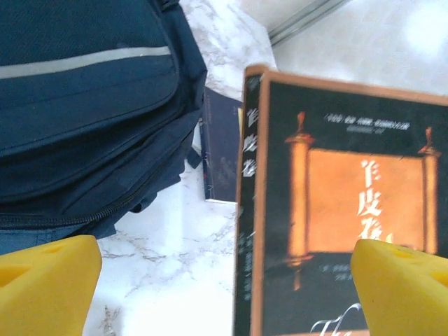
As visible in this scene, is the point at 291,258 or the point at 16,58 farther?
the point at 16,58

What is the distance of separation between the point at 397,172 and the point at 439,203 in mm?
37

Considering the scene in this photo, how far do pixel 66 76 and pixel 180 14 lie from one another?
193mm

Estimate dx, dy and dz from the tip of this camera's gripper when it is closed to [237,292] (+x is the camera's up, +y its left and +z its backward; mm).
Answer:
(-35, -6, -46)

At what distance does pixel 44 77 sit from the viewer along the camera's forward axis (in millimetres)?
201

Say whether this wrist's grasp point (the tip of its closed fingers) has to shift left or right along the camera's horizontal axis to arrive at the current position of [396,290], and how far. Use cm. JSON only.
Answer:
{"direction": "right", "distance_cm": 4.4}

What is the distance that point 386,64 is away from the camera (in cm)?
59.5

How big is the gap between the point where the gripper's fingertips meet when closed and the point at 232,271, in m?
0.31

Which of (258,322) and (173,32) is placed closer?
(258,322)

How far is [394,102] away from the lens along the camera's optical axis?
0.570ft

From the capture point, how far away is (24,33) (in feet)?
0.66

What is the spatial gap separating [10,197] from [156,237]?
0.15 meters

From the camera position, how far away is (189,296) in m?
0.32

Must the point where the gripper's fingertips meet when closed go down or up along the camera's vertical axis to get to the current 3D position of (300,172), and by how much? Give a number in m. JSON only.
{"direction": "up", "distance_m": 0.027}

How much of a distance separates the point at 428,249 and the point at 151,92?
25.0cm

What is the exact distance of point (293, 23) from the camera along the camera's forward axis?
71.6 centimetres

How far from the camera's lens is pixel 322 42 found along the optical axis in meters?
0.69

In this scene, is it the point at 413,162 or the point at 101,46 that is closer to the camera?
the point at 413,162

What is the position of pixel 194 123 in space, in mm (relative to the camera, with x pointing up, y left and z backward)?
(43, 28, -273)

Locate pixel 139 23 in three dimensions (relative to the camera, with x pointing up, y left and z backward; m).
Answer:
(0.149, 0.087, -0.283)

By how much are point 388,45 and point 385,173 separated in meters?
0.57

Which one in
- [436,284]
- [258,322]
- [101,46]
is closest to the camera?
[436,284]

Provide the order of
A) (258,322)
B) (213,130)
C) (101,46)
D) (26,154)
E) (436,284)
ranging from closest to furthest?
(436,284), (258,322), (26,154), (101,46), (213,130)

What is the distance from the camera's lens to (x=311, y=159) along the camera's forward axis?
15.6 cm

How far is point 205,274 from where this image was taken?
1.138 feet

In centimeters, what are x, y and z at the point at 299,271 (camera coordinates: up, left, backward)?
(-5.7, -4.1, -14.8)

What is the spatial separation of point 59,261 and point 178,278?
26.3cm
